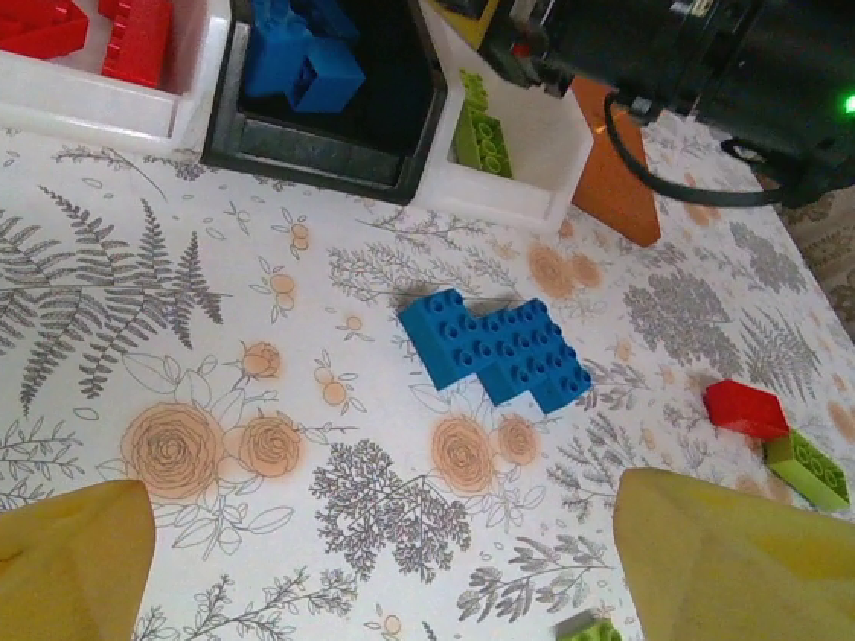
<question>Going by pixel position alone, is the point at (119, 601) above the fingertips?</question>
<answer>No.</answer>
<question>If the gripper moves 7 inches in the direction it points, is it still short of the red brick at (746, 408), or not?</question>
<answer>Yes.</answer>
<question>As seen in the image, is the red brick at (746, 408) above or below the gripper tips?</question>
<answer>Above.</answer>
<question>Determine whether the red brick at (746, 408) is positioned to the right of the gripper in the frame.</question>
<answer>Yes.</answer>
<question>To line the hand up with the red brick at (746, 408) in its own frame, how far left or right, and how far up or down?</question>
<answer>Right by 10.7 inches, down by 7.7 inches.</answer>
